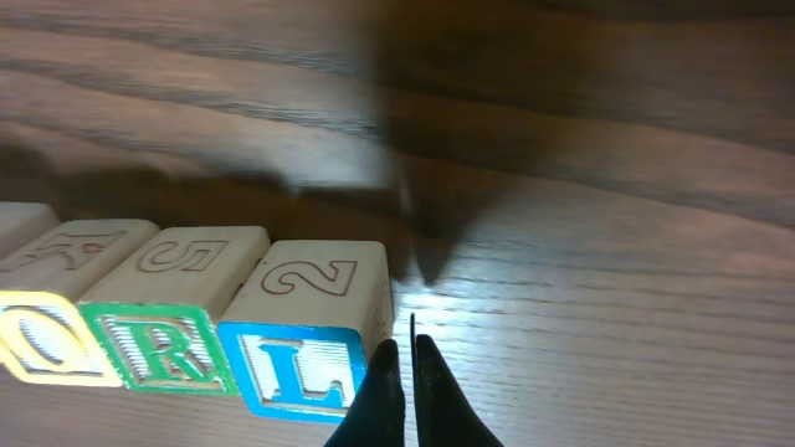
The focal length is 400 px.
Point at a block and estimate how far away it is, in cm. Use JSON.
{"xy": [304, 327], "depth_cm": 8.0}
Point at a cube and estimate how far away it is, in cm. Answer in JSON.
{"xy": [51, 352], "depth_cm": 9.2}
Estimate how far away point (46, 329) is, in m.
0.088
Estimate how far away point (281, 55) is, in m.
0.082
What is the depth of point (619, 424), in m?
0.123
